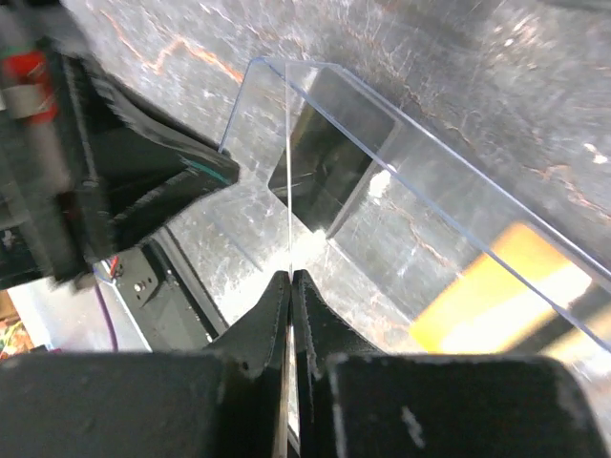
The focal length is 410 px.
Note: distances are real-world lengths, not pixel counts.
the point at x=382, y=196 to the point at x=194, y=250 dist: 19.9 centimeters
point-to-point distance the point at x=385, y=19–the point at x=115, y=287: 41.9 centimeters
estimated depth of the point at x=385, y=19: 20.6 centimeters
more remote of the point at x=130, y=65 and the point at x=382, y=196: the point at x=130, y=65
the point at x=419, y=291 z distance from camera: 23.4 centimeters
range delta the point at x=115, y=287 minus the point at x=55, y=91: 36.3 centimeters
camera range to the point at x=194, y=250: 36.6 centimeters
d(the point at x=419, y=291, the point at x=55, y=91): 19.5 centimeters
